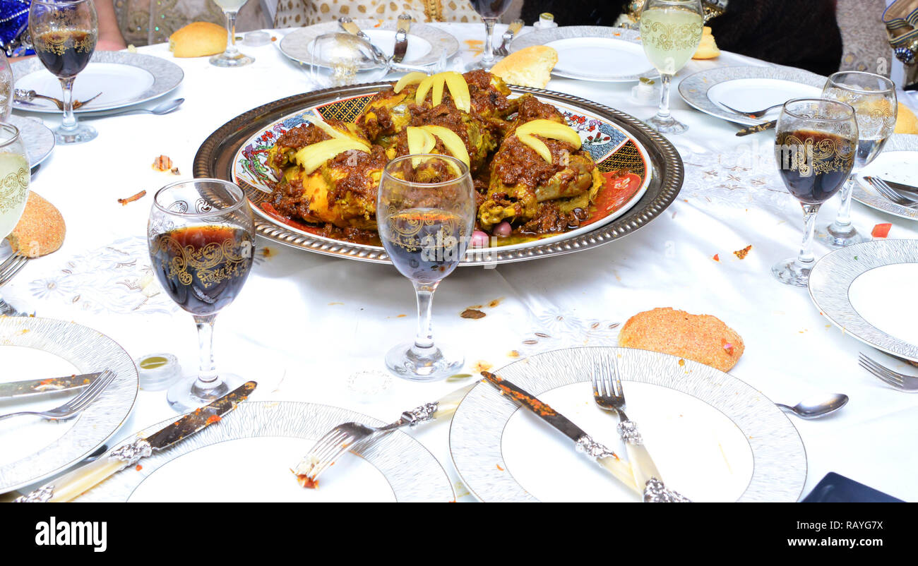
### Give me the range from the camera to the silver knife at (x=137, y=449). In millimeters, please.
About 859 mm.

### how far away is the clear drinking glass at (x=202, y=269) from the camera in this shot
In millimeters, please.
About 900 mm.

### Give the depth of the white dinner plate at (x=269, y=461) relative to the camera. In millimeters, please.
About 861 mm.

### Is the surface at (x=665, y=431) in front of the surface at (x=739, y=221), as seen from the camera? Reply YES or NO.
YES.

